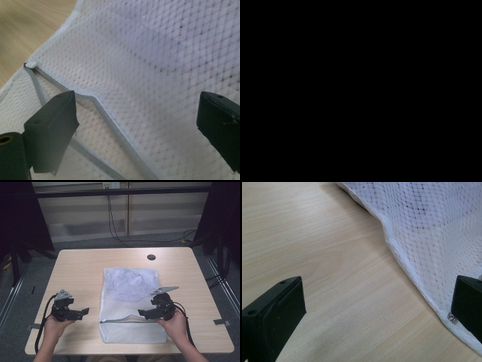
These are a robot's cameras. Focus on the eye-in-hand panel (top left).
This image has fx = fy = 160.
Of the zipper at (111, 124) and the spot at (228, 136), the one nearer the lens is the spot at (228, 136).
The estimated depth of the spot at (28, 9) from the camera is 30.2 cm.
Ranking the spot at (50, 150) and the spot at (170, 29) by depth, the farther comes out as the spot at (170, 29).
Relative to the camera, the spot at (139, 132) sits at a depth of 16.0 cm.
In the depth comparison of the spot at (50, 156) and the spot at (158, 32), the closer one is the spot at (50, 156).
